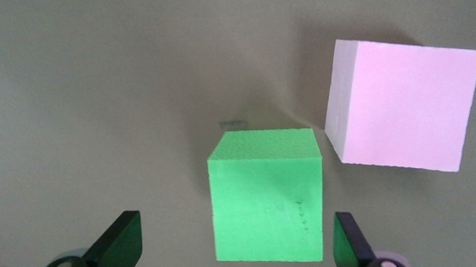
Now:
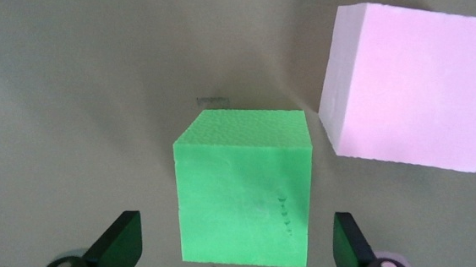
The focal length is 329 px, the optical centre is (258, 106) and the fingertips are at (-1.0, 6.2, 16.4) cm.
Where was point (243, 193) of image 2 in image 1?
[267, 198]
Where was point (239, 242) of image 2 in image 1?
[264, 241]
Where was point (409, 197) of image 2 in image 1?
[407, 198]
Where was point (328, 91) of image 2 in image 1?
[332, 111]
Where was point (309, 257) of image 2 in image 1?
[324, 251]
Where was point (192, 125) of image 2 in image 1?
[219, 144]
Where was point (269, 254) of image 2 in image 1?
[290, 251]
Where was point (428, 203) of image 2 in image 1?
[424, 202]
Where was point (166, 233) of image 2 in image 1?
[197, 238]
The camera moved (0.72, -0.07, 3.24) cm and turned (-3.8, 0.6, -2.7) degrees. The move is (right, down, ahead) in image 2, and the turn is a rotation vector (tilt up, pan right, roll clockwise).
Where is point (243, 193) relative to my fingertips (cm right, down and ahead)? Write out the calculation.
Match in image 1: (267, 198)
Lens distortion: small
With the camera's turn undone = (267, 198) rotated by (3.8, -0.6, 2.7) degrees = (260, 175)
Disparity in y = 175 − 193 = -18 px
Pixels from centre = 175 − 106 = 69 px
Depth = (focal length × move down − pixels from centre × move ahead) / disparity = (329 × (-0.07) − 69 × 3.24) / (-18) = (-23.03 − 223.56) / (-18) = -246.59 / (-18) = 13.7 cm
Right of the camera = (x − centre x) × depth / focal length = (243 − 258) × 13.7 / 329 = -0.6 cm
Down from the camera = (y − centre y) × depth / focal length = (193 − 106) × 13.7 / 329 = 3.6 cm
From the fingertips = (right, down, depth) − fingertips = (-0.6, 3.6, 13.7) − (-1.0, 6.2, 16.4) = (0.4, -2.6, -2.7) cm
Between the fingers? no
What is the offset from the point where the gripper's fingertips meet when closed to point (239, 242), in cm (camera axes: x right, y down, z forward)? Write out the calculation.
Match in image 1: (264, 241)
Lens distortion: small
With the camera's turn undone = (264, 241) rotated by (3.8, -0.6, 2.7) degrees = (255, 216)
Disparity in y = 216 − 242 = -26 px
Pixels from centre = 216 − 106 = 110 px
Depth = (focal length × move down − pixels from centre × move ahead) / disparity = (329 × (-0.07) − 110 × 3.24) / (-26) = (-23.03 − 356.4) / (-26) = -379.43 / (-26) = 14.6 cm
Right of the camera = (x − centre x) × depth / focal length = (239 − 258) × 14.6 / 329 = -0.8 cm
Down from the camera = (y − centre y) × depth / focal length = (242 − 106) × 14.6 / 329 = 6.0 cm
From the fingertips = (right, down, depth) − fingertips = (-0.8, 6.0, 14.6) − (-1.0, 6.2, 16.4) = (0.2, -0.2, -1.8) cm
Between the fingers? yes
